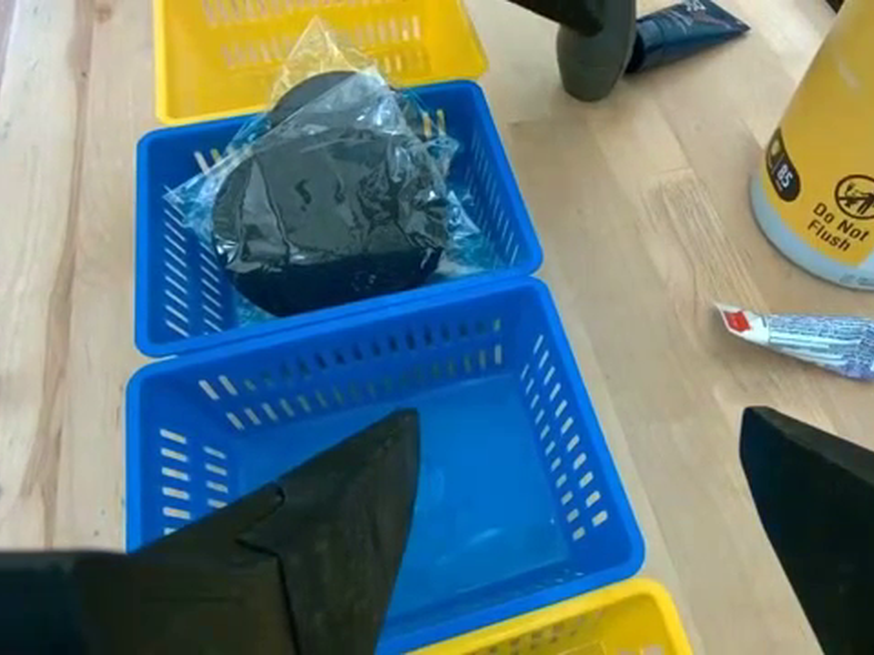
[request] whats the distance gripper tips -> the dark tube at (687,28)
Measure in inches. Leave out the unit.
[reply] 13.8
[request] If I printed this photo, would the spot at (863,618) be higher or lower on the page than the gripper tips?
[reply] lower
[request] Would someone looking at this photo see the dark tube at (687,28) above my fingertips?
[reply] yes
